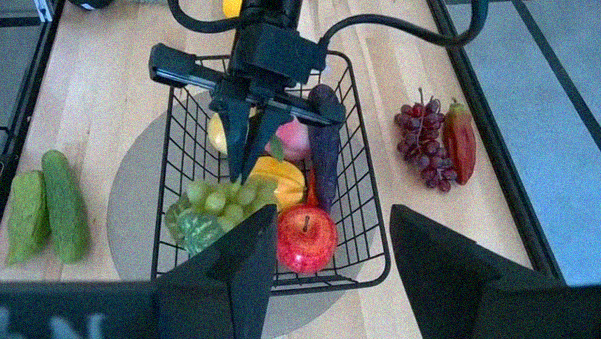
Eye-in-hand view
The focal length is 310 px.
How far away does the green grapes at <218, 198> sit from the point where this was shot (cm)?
26.1cm
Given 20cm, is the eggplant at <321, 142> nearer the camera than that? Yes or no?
no
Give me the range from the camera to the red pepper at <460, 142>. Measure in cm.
45.6cm
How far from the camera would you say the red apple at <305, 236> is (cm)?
34.2cm
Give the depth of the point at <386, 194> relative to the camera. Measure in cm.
44.5cm
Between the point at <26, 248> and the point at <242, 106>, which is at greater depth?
the point at <26, 248>
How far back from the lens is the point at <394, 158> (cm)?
47.1cm
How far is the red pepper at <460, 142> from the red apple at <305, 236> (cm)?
28.7cm
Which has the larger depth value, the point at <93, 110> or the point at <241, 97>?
the point at <93, 110>
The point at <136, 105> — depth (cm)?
48.8cm
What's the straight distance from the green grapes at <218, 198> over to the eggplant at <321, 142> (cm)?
16.9cm
